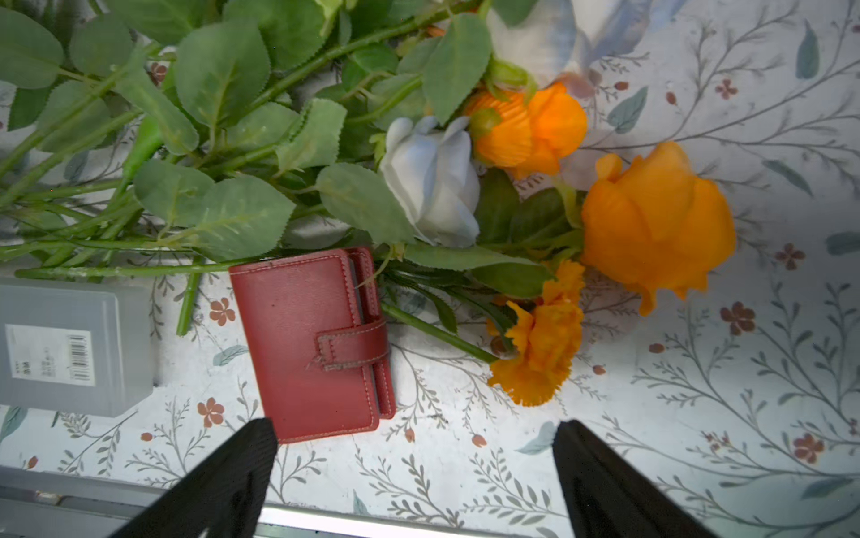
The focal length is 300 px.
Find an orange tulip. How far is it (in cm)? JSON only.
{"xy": [658, 221], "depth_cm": 13.5}
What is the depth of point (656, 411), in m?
0.186
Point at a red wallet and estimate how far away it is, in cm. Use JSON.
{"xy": [311, 320], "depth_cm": 17.1}
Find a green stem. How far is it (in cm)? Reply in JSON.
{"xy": [389, 309], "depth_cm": 18.3}
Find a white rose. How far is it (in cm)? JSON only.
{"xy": [425, 167], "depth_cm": 13.5}
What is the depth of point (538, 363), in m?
0.140
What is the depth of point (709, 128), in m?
0.192
